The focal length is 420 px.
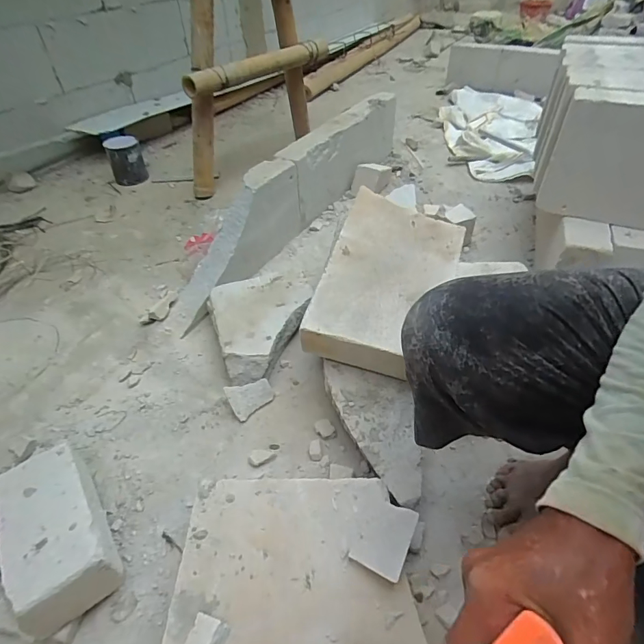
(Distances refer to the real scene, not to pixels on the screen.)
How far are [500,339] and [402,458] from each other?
289 millimetres

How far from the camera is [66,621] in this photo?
484 millimetres

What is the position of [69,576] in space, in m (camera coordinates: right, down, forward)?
(-0.274, 0.276, 0.460)

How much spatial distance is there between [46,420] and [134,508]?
252mm

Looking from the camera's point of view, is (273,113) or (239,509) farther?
(273,113)

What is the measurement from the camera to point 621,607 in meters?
0.214

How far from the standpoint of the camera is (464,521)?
592 millimetres

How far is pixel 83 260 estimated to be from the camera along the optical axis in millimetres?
1050

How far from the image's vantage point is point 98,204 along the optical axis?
1271 millimetres

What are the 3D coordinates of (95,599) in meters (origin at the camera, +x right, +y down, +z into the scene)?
(-0.264, 0.322, 0.496)

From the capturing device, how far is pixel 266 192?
918mm

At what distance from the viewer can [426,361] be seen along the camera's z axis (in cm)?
36.3

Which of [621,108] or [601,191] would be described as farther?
[601,191]

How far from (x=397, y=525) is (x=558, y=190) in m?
0.655

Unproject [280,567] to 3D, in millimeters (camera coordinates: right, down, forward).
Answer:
(-47, 277, 481)

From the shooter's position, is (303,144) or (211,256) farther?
(303,144)

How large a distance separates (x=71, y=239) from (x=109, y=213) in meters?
0.147

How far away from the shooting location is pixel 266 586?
47.0cm

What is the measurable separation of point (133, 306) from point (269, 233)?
352mm

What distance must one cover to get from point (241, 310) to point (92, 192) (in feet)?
2.912

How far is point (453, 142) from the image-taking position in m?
1.544

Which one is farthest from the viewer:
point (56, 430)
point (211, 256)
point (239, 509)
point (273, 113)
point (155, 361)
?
point (273, 113)

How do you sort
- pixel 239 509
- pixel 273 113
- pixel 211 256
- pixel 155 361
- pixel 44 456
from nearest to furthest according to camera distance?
pixel 239 509, pixel 44 456, pixel 155 361, pixel 211 256, pixel 273 113
